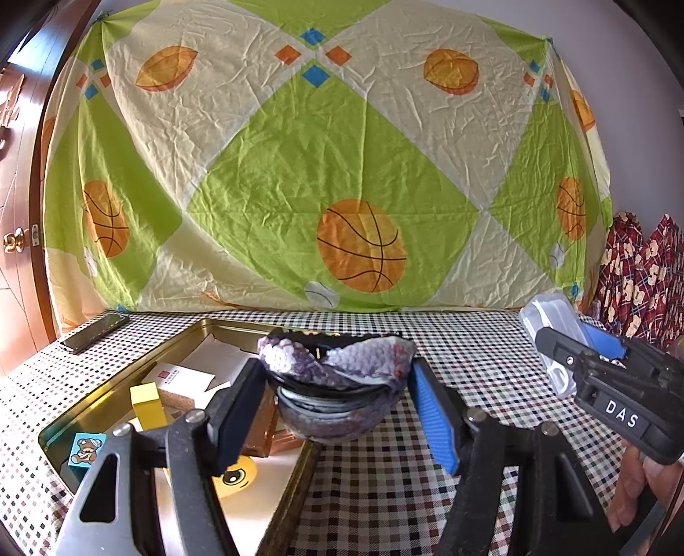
What's the extra depth of the basketball-print sheet seen at (326,169) beyond the yellow round toy seen at (236,477)? Use centimeters. Reply in plain English. -> The basketball-print sheet seen at (326,169) is 28.4 cm farther back.
Work out whether the dark purple speckled bowl seen at (339,380) or point (517,348) is the more distant one. Reply in plain English. -> Point (517,348) is more distant.
Find the real distance, not the image one, between the gold tin tray seen at (124,375) and point (302,245). Use centimeters. Reply in plain English. -> About 32.9 cm apart.
Is the separation between the gold tin tray seen at (124,375) and the camera under 40 cm? -> yep
Between the yellow block seen at (147,406) and point (217,214), which is nearer the lens? Reply in plain English. -> The yellow block seen at (147,406) is the nearer one.
Find the distance between point (375,207) and the camera. Use centimeters. Reply in plain English. -> Point (375,207) sits about 43.7 cm away.
